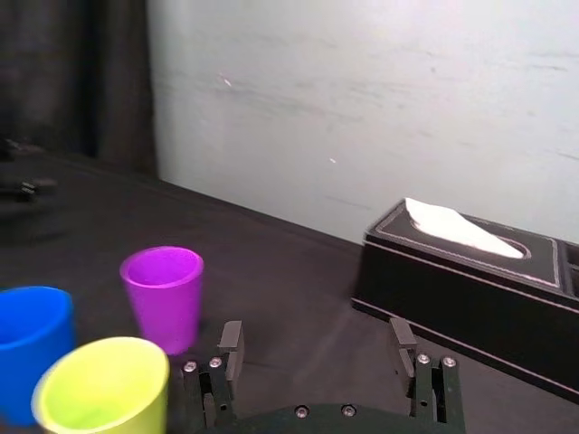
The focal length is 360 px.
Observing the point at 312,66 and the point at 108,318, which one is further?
the point at 312,66

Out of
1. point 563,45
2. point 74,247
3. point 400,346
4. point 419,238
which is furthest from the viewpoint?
point 563,45

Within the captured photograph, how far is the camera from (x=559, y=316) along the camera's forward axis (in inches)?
11.27

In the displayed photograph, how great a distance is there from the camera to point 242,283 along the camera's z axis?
42.7cm

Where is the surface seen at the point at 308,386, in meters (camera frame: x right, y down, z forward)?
(0.012, 0.138, 0.299)

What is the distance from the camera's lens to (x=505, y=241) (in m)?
0.360

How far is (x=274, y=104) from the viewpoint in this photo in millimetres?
844

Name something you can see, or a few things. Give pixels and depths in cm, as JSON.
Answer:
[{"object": "yellow-green cup", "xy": [105, 388], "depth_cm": 22.0}, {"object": "purple cup", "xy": [165, 295], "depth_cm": 27.9}, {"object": "blue cup", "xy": [33, 349], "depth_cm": 22.0}]

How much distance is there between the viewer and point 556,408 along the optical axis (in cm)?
29.7

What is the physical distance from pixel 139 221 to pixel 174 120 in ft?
1.915

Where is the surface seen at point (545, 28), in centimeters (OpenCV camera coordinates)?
(38.6, -29.7, 54.0)

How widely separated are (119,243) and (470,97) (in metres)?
0.621

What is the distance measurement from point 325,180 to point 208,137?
0.377 m

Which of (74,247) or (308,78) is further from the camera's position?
(308,78)

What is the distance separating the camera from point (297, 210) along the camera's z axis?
0.907 m

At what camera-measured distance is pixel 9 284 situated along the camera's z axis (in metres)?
0.392

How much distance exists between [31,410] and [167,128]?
37.33 inches

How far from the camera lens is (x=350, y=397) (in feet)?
0.960
